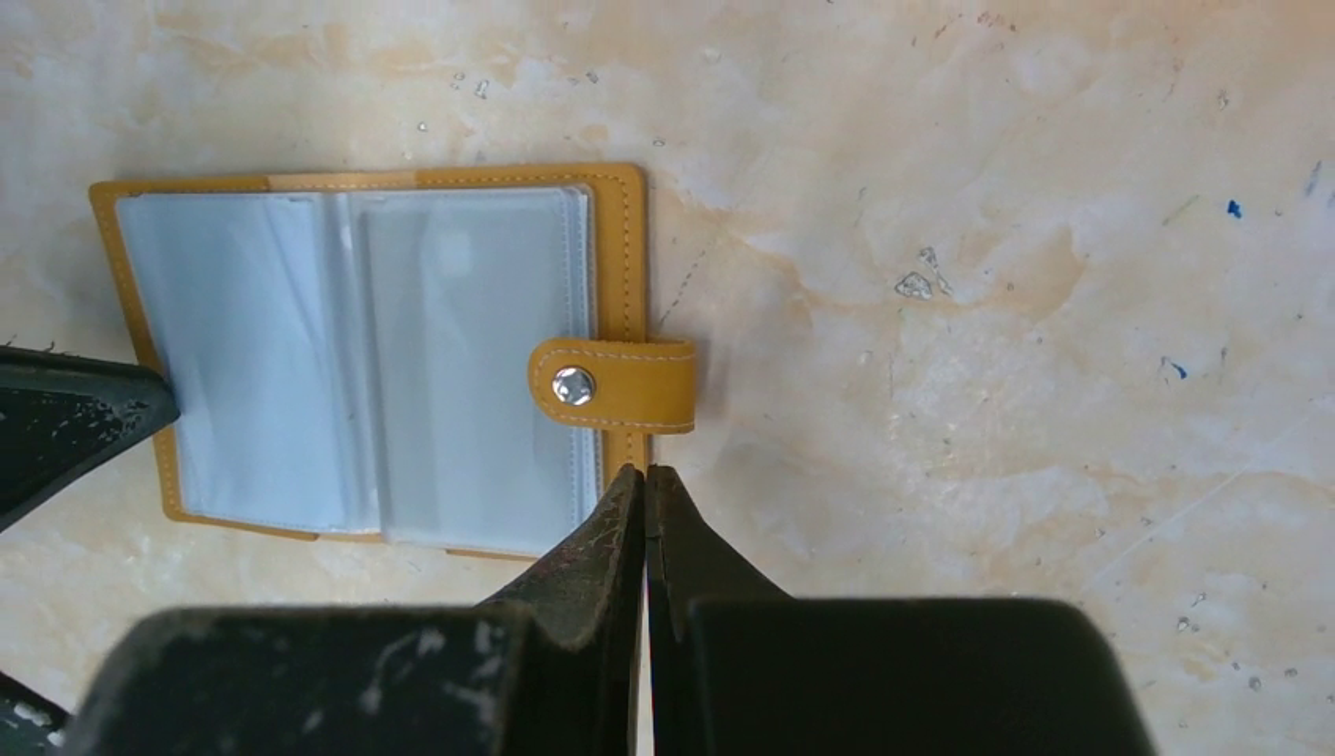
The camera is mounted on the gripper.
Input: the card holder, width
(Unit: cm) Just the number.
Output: 10.2
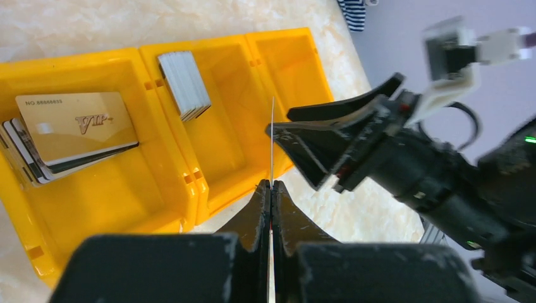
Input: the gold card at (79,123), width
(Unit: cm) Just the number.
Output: 5.6
